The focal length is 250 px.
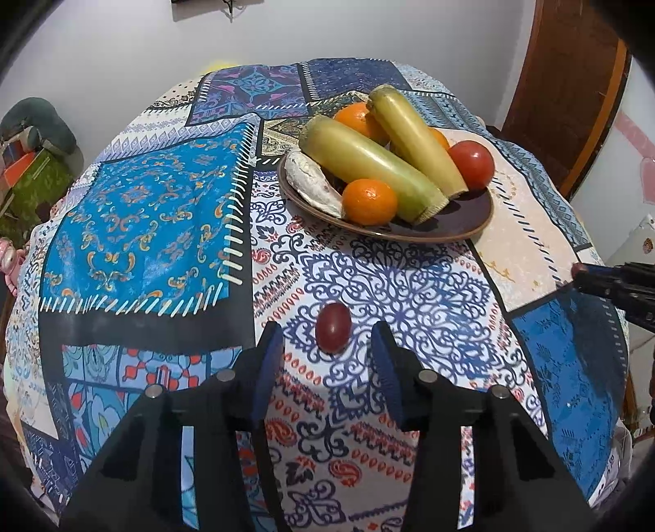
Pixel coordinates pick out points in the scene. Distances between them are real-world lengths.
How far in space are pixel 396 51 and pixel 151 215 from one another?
1.497 m

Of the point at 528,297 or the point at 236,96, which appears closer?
the point at 528,297

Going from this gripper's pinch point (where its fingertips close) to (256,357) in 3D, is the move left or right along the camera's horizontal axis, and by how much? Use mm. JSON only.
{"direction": "left", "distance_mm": 27}

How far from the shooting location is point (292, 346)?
0.132 metres

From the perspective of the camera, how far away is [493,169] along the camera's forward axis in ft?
0.595

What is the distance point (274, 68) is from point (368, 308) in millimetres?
535

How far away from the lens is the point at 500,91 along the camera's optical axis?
1.327m

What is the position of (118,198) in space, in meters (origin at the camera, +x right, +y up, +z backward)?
(-0.209, 0.065, -0.179)

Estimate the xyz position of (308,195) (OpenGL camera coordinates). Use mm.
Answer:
(-14, 47, -167)

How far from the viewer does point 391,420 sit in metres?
0.111

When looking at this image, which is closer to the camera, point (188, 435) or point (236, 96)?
point (188, 435)

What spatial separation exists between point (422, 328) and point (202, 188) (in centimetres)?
21.2

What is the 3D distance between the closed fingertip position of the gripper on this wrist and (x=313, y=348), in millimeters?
16

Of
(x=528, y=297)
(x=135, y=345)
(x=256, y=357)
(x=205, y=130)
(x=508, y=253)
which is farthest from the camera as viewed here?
(x=205, y=130)

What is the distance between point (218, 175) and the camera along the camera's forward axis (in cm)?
19.8

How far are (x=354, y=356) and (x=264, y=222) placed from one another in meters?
0.115

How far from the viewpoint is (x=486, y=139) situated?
0.295 m

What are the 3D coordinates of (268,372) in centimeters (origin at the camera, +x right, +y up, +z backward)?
(-2.4, -4.4, -9.3)

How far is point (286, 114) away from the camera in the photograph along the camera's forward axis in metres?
0.335

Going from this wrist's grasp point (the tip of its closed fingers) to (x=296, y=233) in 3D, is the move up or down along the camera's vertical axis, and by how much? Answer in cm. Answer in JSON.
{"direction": "up", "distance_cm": 5.6}

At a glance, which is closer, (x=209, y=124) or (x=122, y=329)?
(x=122, y=329)

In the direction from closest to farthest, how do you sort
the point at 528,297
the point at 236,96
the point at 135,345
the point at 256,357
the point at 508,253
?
the point at 256,357
the point at 135,345
the point at 528,297
the point at 508,253
the point at 236,96

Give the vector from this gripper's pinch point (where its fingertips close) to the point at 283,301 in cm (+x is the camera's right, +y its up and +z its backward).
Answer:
(-2.7, 1.2, -1.9)

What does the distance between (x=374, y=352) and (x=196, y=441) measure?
8.7 centimetres

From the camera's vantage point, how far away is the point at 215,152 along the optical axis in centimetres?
25.6

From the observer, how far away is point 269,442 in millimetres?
100

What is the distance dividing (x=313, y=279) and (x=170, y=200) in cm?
15.7
